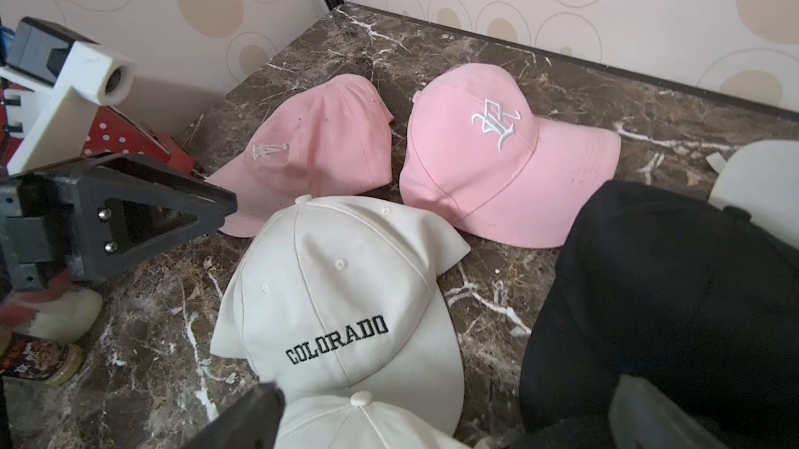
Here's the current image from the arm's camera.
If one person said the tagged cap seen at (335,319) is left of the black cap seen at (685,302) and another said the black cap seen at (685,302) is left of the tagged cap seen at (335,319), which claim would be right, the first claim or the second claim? the first claim
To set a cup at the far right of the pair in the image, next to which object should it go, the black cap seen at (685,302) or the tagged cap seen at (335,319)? the black cap
